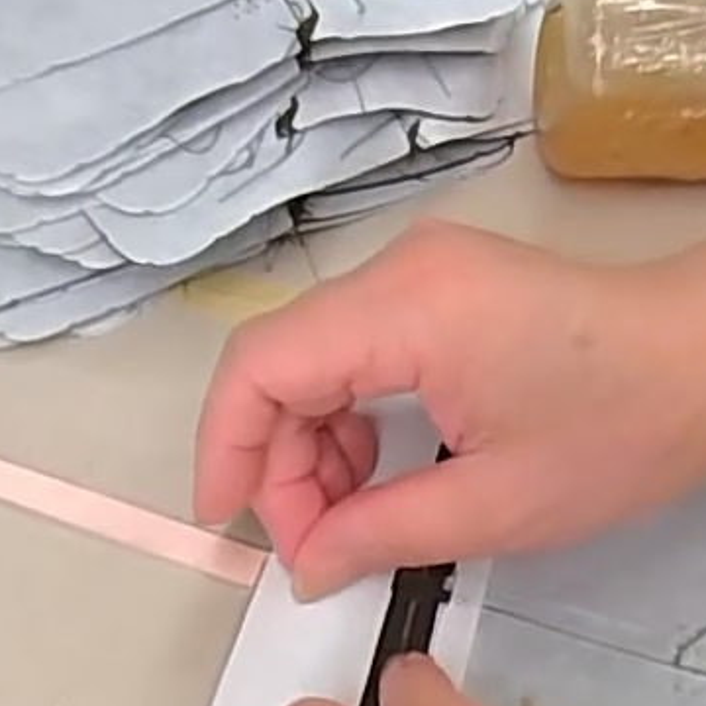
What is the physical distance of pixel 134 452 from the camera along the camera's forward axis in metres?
0.315

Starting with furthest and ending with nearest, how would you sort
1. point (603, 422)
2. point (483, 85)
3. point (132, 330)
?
point (483, 85)
point (132, 330)
point (603, 422)

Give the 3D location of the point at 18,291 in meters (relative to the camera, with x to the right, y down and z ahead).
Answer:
(-0.100, -0.019, 0.330)

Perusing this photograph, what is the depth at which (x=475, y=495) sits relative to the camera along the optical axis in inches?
9.97

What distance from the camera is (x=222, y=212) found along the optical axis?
0.322 metres

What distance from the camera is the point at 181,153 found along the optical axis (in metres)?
0.328

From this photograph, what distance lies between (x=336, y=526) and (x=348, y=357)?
4.9 centimetres

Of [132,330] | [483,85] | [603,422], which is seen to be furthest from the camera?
[483,85]

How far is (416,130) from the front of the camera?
0.351 metres

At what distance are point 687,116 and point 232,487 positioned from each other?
18.1 cm

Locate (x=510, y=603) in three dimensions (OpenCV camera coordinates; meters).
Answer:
(0.038, 0.060, 0.287)

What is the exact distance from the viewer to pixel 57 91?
0.327 meters

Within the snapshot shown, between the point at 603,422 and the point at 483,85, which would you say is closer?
the point at 603,422

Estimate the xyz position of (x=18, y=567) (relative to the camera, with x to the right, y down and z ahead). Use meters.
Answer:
(-0.085, 0.053, 0.291)

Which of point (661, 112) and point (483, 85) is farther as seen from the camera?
point (483, 85)

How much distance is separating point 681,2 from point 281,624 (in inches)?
8.75

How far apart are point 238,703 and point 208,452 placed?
59 millimetres

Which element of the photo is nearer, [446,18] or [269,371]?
[269,371]

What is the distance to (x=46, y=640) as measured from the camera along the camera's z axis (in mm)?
280

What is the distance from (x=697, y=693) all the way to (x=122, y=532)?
144mm

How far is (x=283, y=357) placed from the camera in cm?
24.6

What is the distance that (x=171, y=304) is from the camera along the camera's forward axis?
13.34 inches
